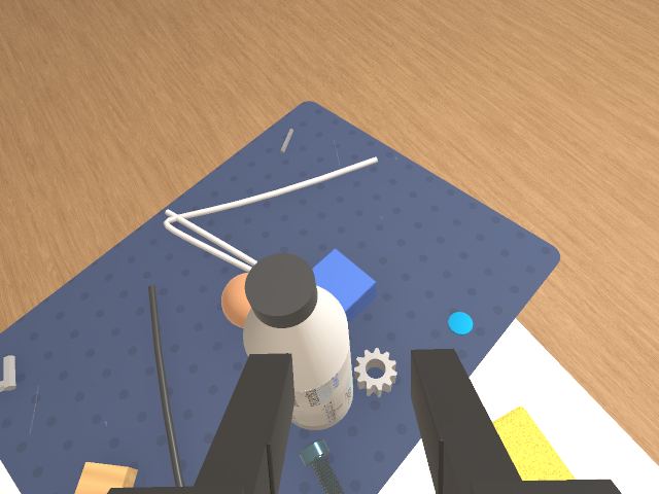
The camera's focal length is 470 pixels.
The distance between the camera and the gear at (379, 363) comes out to 34.0 centimeters.
From point (199, 72) to the bolt at (321, 465) it is 160.4 centimeters.
The nearer to the camera, of the bolt at (321, 465) and the bottle at (303, 336), is the bottle.
From the look of it, the block at (345, 283) is 35.7 centimeters from the camera.
Between the coin at (460, 323) and point (544, 144), the one closer to the camera is the coin at (460, 323).
